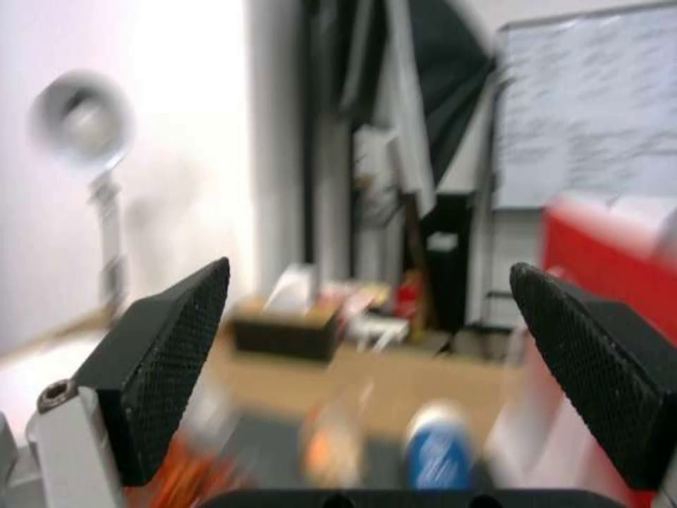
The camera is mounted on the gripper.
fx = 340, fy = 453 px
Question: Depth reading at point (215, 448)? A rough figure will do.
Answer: I'd say 0.5 metres.

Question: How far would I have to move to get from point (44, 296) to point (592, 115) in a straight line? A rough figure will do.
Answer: About 2.8 metres, straight-line.

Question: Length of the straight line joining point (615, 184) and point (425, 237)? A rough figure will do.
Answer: ~1.2 metres

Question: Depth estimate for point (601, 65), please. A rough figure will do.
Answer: Roughly 2.0 metres.

